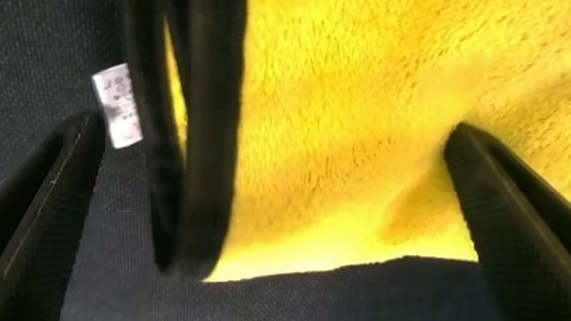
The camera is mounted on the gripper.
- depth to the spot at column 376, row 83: 5 in
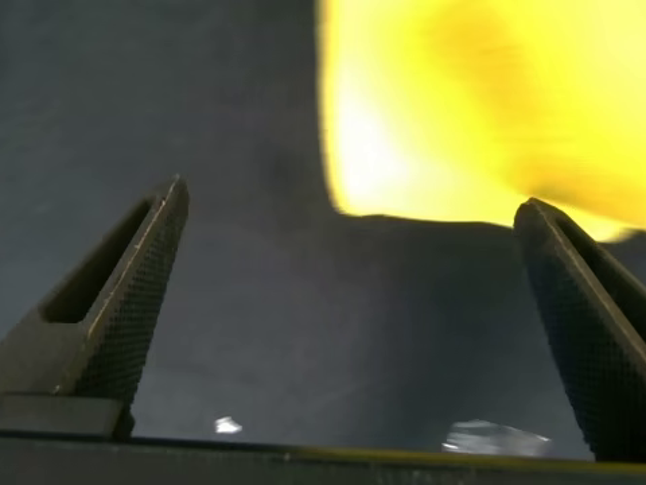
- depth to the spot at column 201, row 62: 7 in
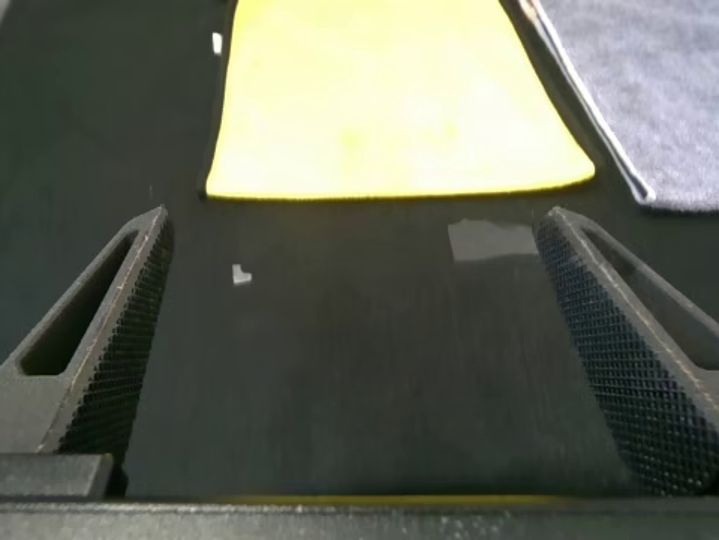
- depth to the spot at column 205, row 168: 14 in
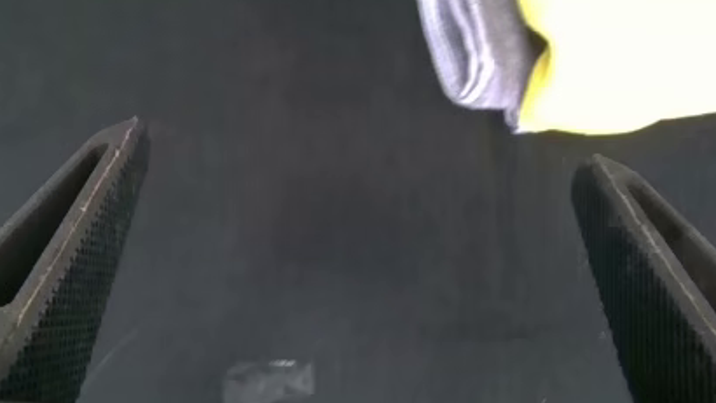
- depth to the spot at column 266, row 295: 14 in
